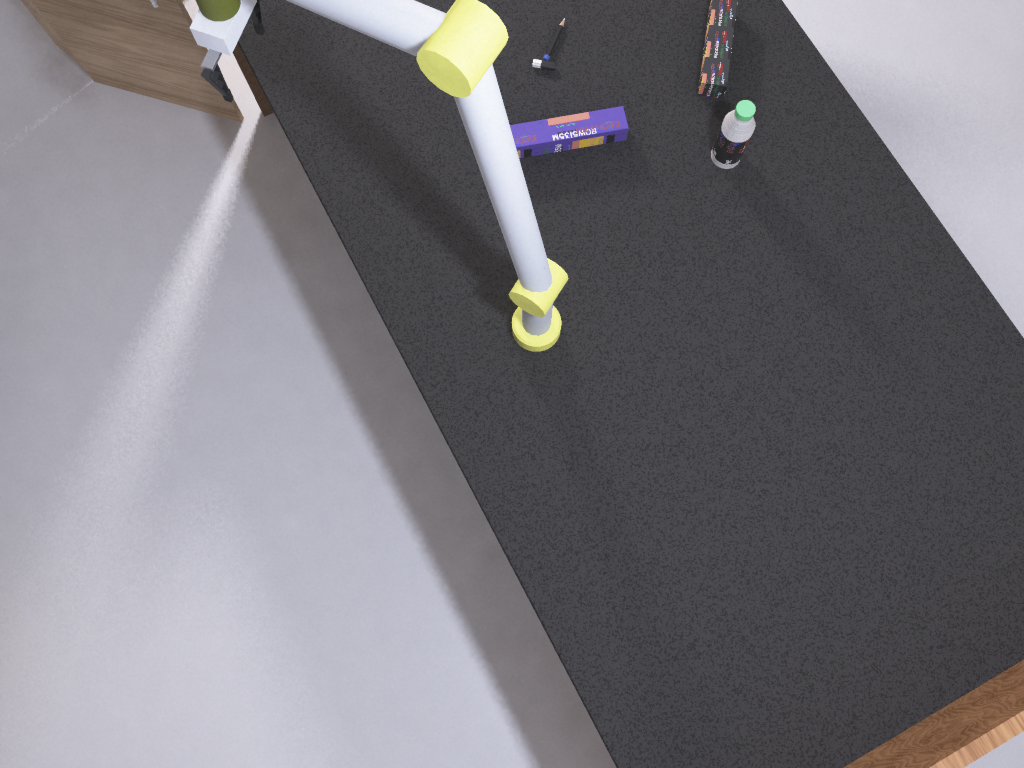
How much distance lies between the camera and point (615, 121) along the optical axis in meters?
1.544

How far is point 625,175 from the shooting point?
1.562 m

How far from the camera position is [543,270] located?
1233mm

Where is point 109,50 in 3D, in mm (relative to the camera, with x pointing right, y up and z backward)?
(-978, 810, -2239)

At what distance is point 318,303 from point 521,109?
87.7cm

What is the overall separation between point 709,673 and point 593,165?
2.749 feet

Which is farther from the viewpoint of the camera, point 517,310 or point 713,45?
point 713,45

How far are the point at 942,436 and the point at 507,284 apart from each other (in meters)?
0.726

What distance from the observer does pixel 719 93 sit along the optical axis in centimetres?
158.4

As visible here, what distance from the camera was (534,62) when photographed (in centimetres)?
160.7

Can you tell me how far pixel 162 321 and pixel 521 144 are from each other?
1160 mm

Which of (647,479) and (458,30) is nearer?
(458,30)

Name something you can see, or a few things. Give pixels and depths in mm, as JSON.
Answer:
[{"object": "box", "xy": [570, 132], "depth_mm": 1540}]

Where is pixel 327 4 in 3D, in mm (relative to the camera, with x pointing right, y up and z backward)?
(-178, 365, -888)

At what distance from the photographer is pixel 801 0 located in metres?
2.484

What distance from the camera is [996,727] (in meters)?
1.152

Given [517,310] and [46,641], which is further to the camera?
[46,641]

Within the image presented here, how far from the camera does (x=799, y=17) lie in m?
2.470
